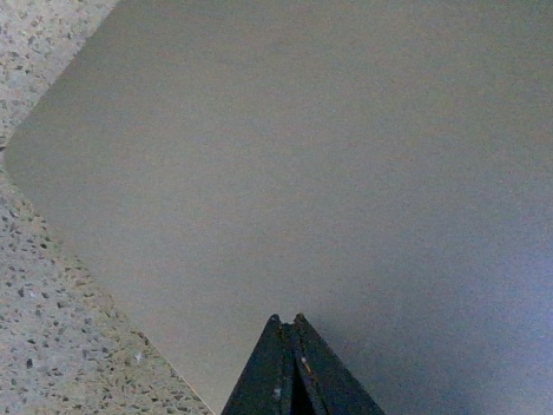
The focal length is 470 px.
Input: From where this photo was taken, how far away is point (261,125), in millimeters?
Output: That's 140 millimeters.
Input: Depth estimate for point (10,401), please. (in millimeters)
Output: It's about 148 millimeters away.
Input: Could you estimate how far point (300,347) is from the camera, in millimeters?
Output: Around 85 millimeters.
